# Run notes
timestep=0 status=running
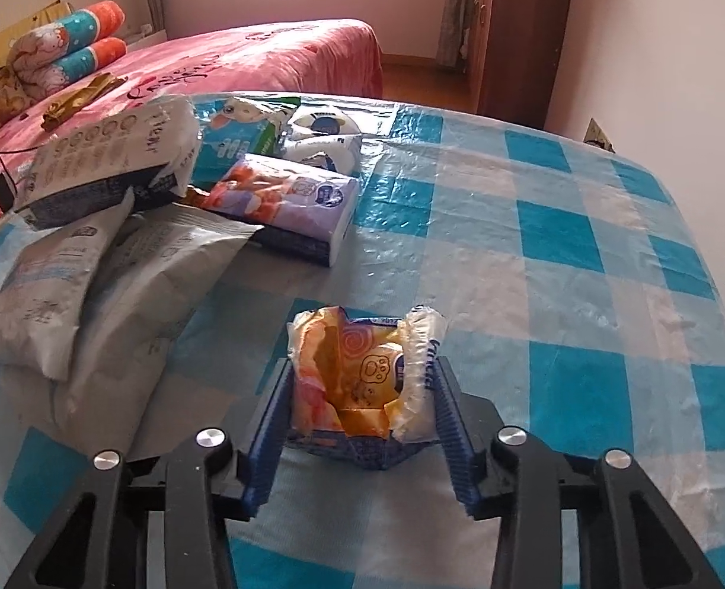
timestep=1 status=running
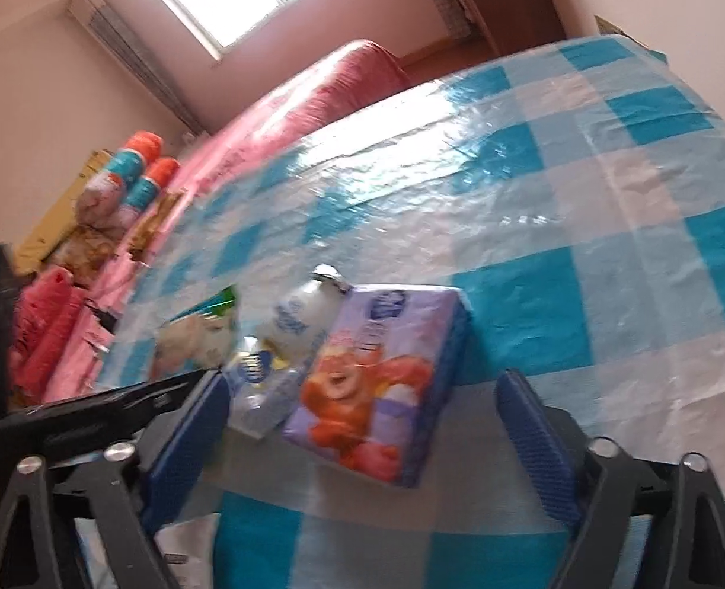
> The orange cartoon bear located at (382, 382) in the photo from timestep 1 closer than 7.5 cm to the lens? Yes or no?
no
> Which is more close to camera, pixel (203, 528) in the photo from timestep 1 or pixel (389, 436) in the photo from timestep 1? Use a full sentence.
Depth-wise, of pixel (203, 528) in the photo from timestep 1 and pixel (389, 436) in the photo from timestep 1, the nearer is pixel (389, 436) in the photo from timestep 1.
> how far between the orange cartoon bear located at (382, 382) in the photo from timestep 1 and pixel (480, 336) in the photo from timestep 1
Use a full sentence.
The estimated distance from pixel (480, 336) in the photo from timestep 1 to the orange cartoon bear located at (382, 382) in the photo from timestep 1 is 4.7 cm.
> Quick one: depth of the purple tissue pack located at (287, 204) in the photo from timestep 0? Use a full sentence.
The estimated depth of the purple tissue pack located at (287, 204) in the photo from timestep 0 from the camera is 17.4 cm.
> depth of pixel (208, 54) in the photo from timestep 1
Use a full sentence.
Pixel (208, 54) in the photo from timestep 1 has a depth from the camera of 229.1 cm.
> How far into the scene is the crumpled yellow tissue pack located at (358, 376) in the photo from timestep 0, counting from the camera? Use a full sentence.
Measured from the camera, the crumpled yellow tissue pack located at (358, 376) in the photo from timestep 0 is 12.2 cm away.
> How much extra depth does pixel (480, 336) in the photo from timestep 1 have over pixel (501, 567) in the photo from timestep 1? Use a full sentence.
Subtracting the depth of pixel (501, 567) in the photo from timestep 1 from that of pixel (480, 336) in the photo from timestep 1 gives 5.6 cm.
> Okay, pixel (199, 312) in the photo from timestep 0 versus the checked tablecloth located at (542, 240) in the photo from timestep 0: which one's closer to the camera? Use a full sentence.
In the depth comparison of pixel (199, 312) in the photo from timestep 0 and the checked tablecloth located at (542, 240) in the photo from timestep 0, the closer one is pixel (199, 312) in the photo from timestep 0.
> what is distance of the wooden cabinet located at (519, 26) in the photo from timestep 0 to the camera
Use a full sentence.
From where the picture was taken, the wooden cabinet located at (519, 26) in the photo from timestep 0 is about 103.1 cm away.
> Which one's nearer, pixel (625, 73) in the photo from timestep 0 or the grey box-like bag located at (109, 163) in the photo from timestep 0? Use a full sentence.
Of pixel (625, 73) in the photo from timestep 0 and the grey box-like bag located at (109, 163) in the photo from timestep 0, the one in front from the camera's view is the grey box-like bag located at (109, 163) in the photo from timestep 0.
